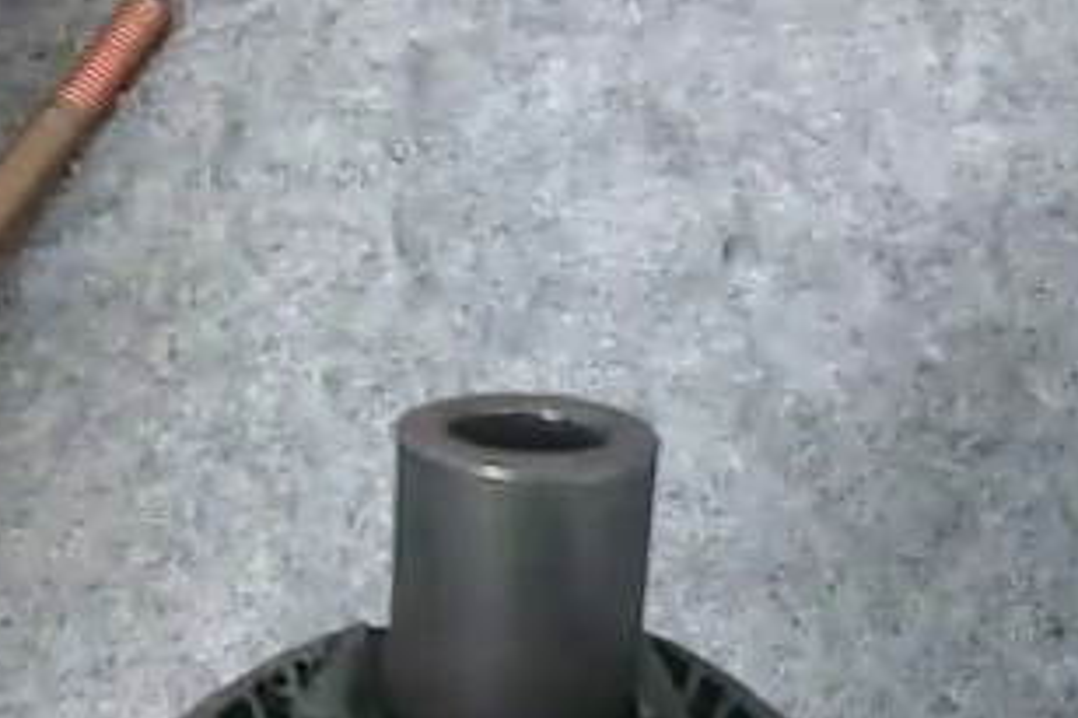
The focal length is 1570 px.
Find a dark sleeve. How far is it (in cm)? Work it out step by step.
Position in the image: (523, 611)
Edge pixels: (383, 653), (641, 668)
Span in the image = √((641 - 383)² + (668 - 653)²) = 258 px
True span ≈ 2.0 cm
Depth = focal length × true span / span in the image = 1570 × 2.0 / 258 = 12.2 cm
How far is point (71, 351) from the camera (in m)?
0.281
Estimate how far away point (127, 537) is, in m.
0.267
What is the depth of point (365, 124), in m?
0.289
